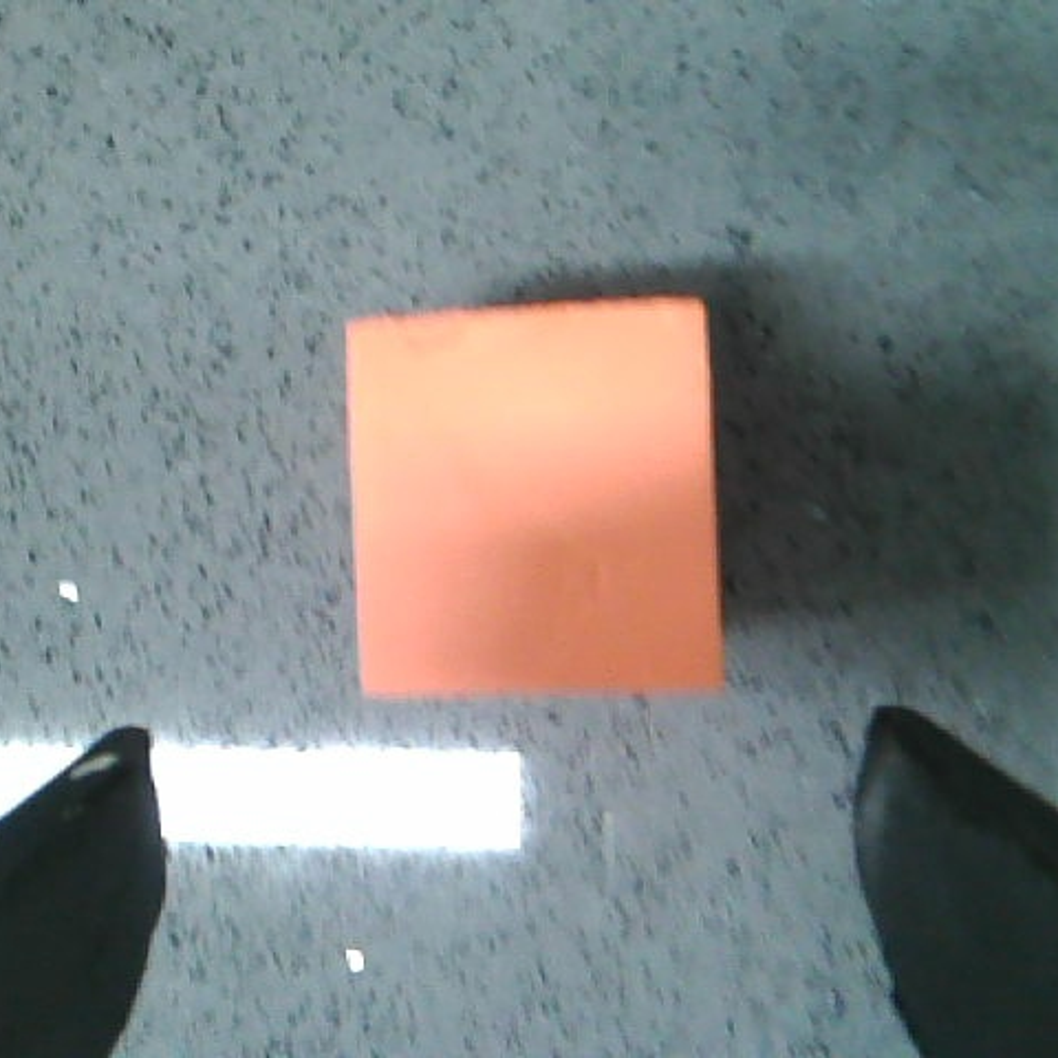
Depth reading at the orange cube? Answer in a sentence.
I'd estimate 17.7 centimetres.
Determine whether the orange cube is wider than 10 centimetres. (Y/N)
N
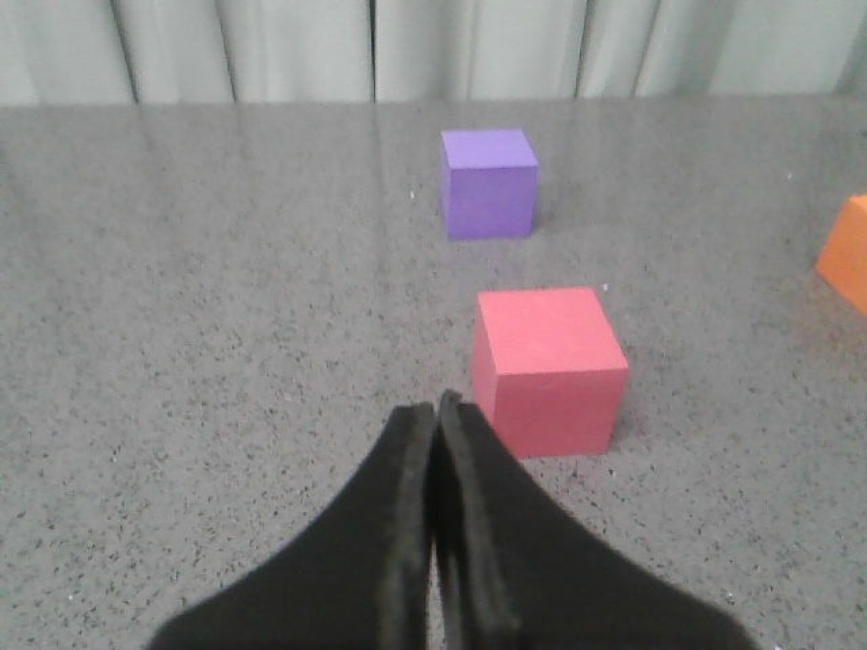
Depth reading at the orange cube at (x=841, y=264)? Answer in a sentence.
I'd estimate 43.5 centimetres.
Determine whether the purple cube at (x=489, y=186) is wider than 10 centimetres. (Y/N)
N
